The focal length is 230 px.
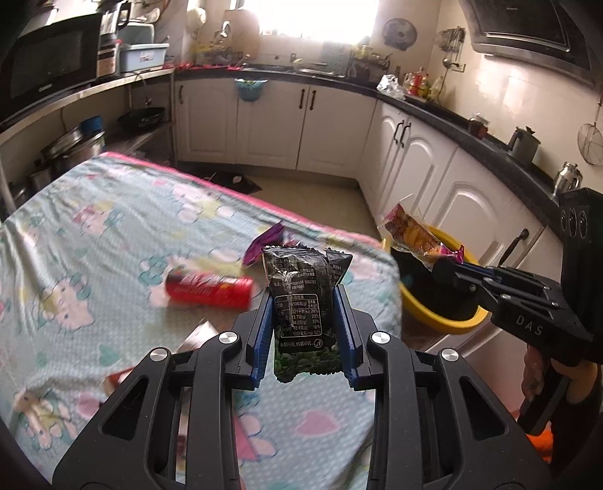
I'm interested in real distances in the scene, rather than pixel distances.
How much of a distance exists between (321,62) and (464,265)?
184.7 centimetres

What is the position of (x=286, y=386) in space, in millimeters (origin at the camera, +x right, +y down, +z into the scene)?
(-13, 128, 174)

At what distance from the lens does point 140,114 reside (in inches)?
37.57

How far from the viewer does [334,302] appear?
106 mm

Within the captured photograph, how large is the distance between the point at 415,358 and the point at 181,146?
65.69 inches

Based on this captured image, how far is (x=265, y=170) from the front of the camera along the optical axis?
1503 mm

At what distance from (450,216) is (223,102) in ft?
4.299

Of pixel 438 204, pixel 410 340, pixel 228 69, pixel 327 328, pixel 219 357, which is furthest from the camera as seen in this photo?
pixel 228 69

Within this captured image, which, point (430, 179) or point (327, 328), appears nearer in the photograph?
point (327, 328)

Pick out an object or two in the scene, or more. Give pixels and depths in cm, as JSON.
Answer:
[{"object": "black pea packet", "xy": [301, 301], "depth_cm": 10.7}]

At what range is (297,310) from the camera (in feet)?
0.345

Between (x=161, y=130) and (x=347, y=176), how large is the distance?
4.082 feet

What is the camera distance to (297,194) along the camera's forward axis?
1.458m

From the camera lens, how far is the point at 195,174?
4.612 ft

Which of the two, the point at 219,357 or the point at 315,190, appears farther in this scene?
the point at 315,190

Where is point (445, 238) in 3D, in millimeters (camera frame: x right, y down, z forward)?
(340, -3, 472)

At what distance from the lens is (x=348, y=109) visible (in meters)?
1.211

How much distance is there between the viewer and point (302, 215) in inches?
51.66
